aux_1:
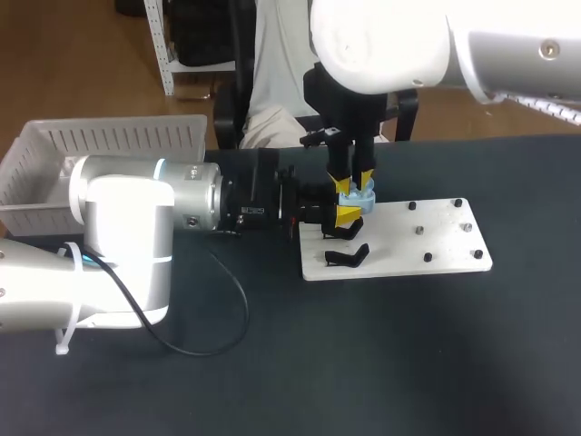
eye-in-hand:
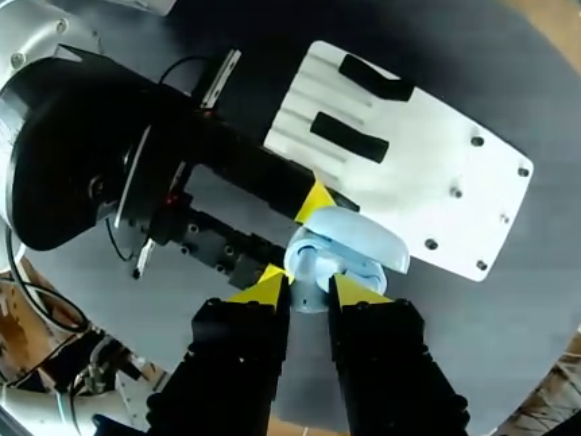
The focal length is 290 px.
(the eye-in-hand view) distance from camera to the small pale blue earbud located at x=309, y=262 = 13 cm
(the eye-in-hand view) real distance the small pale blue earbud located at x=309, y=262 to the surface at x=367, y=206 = 17 cm
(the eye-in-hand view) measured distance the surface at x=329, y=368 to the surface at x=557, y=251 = 36 cm
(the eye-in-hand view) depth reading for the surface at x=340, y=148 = 26 cm
